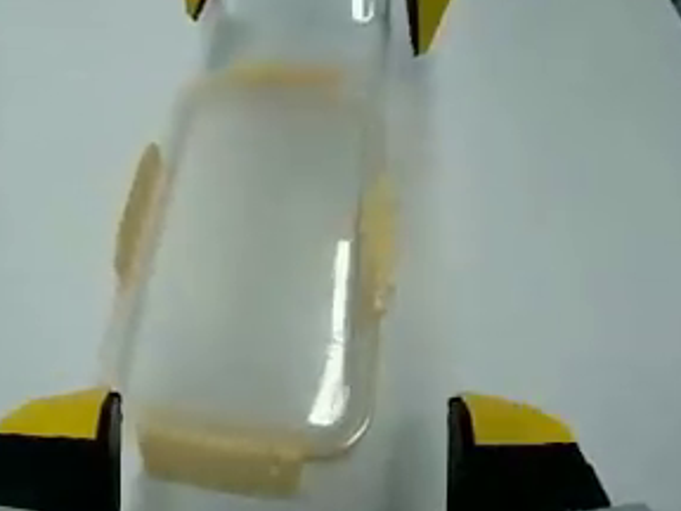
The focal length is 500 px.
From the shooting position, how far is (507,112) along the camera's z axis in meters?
0.26

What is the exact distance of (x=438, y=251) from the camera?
22.3cm

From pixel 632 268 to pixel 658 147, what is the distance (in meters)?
0.09

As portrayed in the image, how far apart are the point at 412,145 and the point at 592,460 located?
6.89 inches

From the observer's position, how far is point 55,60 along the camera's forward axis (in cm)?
25.7

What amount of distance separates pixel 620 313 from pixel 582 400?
47 mm

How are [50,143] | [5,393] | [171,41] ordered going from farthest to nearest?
1. [171,41]
2. [50,143]
3. [5,393]

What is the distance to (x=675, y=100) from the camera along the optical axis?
269 mm

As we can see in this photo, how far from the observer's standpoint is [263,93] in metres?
0.25

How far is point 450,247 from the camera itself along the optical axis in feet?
0.73

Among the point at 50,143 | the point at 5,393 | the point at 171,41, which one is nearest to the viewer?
the point at 5,393

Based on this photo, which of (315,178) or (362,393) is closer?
(362,393)

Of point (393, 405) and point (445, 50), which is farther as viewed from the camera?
point (445, 50)

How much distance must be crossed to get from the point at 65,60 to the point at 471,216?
25.4cm

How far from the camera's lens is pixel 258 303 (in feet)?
0.69

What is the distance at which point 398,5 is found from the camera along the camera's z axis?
11.23 inches

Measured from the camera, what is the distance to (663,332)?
21.1 centimetres

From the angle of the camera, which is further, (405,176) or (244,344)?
(405,176)

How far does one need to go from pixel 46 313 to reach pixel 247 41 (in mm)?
186

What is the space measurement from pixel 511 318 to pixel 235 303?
120mm

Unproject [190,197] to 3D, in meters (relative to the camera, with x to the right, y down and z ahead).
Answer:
(-0.071, -0.026, 0.227)

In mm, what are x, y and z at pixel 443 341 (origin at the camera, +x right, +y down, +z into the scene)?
(44, 37, 207)

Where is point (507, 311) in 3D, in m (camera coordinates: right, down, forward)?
(0.074, 0.026, 0.213)
